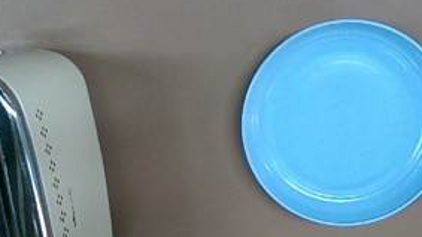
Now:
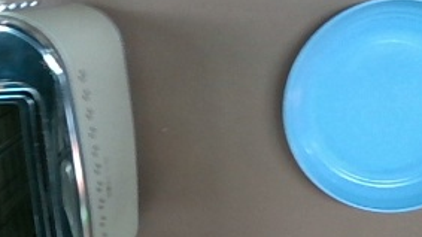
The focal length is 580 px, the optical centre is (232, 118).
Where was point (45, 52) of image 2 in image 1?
[0, 95]
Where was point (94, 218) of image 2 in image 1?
out of view
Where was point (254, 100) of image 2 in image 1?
[215, 128]
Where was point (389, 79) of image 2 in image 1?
[341, 98]
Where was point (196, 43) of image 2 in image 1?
[156, 79]
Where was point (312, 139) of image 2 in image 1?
[273, 160]
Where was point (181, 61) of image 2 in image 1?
[143, 96]
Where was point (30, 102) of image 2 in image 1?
out of view
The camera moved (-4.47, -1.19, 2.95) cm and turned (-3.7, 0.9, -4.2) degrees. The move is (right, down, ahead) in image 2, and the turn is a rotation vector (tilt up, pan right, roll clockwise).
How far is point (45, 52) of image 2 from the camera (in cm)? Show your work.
In image 1: (0, 95)
Lens distortion: small
With the camera's turn undone = (0, 95) rotated by (3.7, -0.9, 4.2) degrees = (-8, 40)
Disparity in x = -8 - 45 = -53 px
Pixels from centre = -8 - 232 = -240 px
Depth = (focal length * move right - pixels from centre * move ahead) / disparity = (580 * (-4.47) - (-240) * 2.95) / (-53) = (-2592.6 - (-708)) / (-53) = -1884.6 / (-53) = 35.6 cm
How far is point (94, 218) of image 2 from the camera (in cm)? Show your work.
In image 1: out of view, so can't triangulate
Estimated depth ~ 39.4 cm
